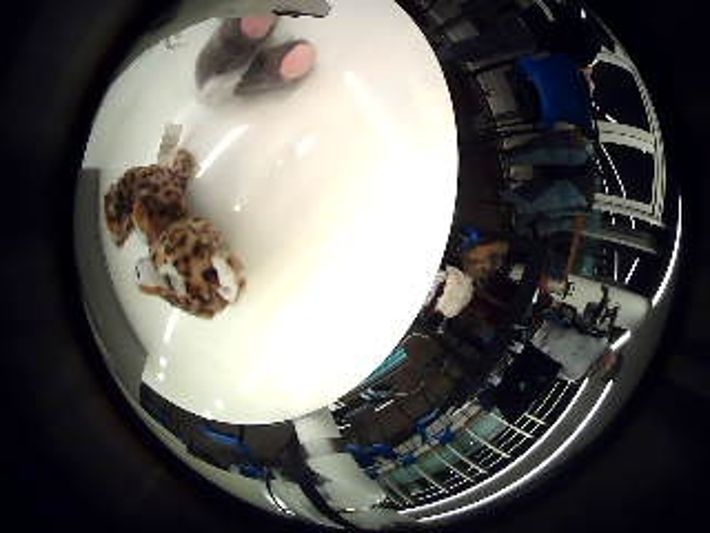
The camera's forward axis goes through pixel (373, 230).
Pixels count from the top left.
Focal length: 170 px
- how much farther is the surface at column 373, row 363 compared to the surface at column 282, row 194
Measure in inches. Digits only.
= 3.9
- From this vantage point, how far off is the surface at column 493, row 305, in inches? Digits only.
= 48.1
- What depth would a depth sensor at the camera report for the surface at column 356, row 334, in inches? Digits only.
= 8.6
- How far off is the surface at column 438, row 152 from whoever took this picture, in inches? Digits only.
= 9.2
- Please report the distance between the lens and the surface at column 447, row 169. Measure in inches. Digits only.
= 9.8
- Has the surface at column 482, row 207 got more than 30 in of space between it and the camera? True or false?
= true
